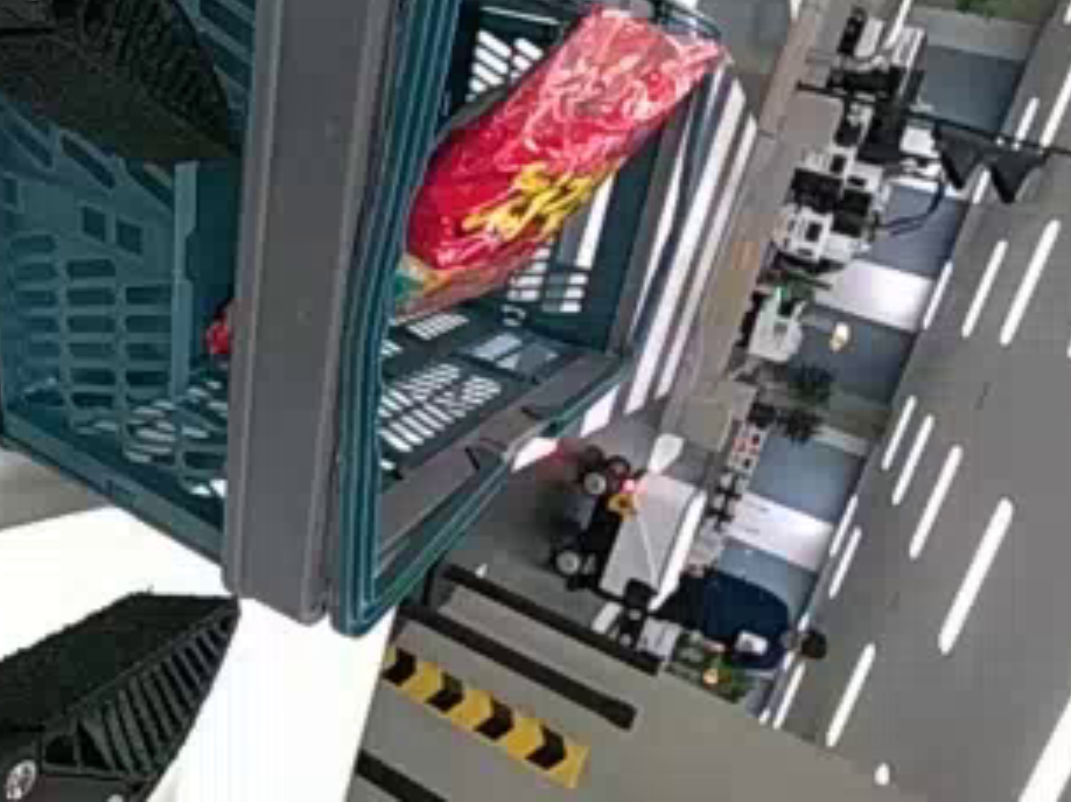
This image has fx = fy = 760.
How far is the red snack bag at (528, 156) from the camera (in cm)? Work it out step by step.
Physical size: about 14.9 cm
Edges: (400, 293), (653, 25)
Size in the image = sqrt((653 - 400)^2 + (293 - 25)^2) = 369 px
Depth = focal length * physical size / size in the image = 760 * 14.9 / 369 = 30.7 cm
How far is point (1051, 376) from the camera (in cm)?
575.3
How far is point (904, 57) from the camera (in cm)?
791.1
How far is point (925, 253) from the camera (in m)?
13.07
